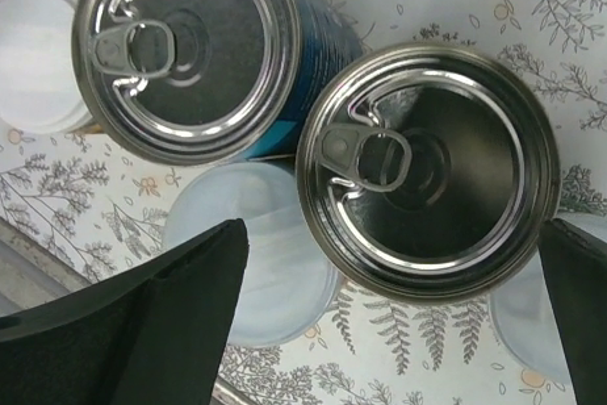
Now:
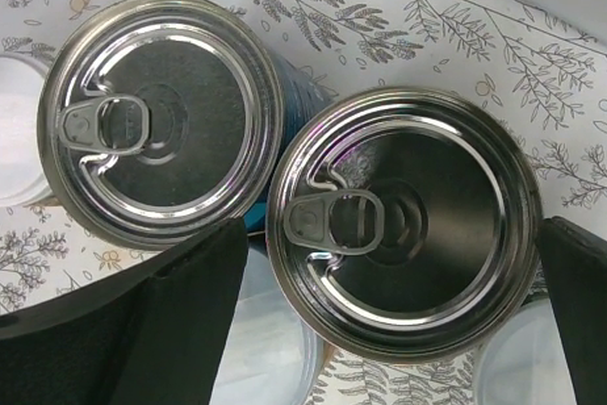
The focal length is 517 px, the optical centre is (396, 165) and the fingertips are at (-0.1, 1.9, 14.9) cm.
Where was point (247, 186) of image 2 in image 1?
[268, 104]
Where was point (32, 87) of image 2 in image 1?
[64, 19]
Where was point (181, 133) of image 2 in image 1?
[205, 55]
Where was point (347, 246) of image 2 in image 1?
[369, 181]
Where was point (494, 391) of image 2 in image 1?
[508, 299]
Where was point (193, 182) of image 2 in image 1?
[218, 102]
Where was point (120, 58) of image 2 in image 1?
out of view
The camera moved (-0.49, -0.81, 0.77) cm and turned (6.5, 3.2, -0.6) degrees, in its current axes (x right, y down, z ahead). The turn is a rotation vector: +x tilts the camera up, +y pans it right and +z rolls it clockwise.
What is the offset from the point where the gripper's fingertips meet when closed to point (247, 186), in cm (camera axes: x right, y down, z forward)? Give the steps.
In image 1: (268, 104)
Lens distortion: small
Corrected for the turn = (268, 104) rotated by (-6.5, -3.2, 0.6) degrees = (238, 161)
Shift in y = 161 - 186 = -25 px
Pixels from centre = 161 - 165 = -4 px
Depth = (focal length * move down - pixels from centre * move ahead) / shift = (517 * (-0.81) - (-4) * 0.77) / (-25) = (-418.77 - (-3.08)) / (-25) = -415.69 / (-25) = 16.6 cm
Right of the camera = (x - centre x) * depth / focal length = (247 - 396) * 16.6 / 517 = -4.8 cm
Down from the camera = (y - centre y) * depth / focal length = (186 - 165) * 16.6 / 517 = 0.7 cm
From the fingertips = (right, down, depth) - fingertips = (-4.8, 0.7, 16.6) - (-0.1, 1.9, 14.9) = (-4.7, -1.2, 1.7) cm
Would the fingertips close on that exact spot? no
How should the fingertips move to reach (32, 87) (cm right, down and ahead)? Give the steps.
In image 1: (64, 19)
Lens distortion: too large to triangulate
Depth: about 21.2 cm
Right of the camera: about -15.2 cm
Down from the camera: about -3.2 cm
From the fingertips = (right, down, depth) - fingertips = (-15.2, -3.2, 21.2) - (-0.1, 1.9, 14.9) = (-15.1, -5.1, 6.3) cm
Would the fingertips close on that exact spot? no
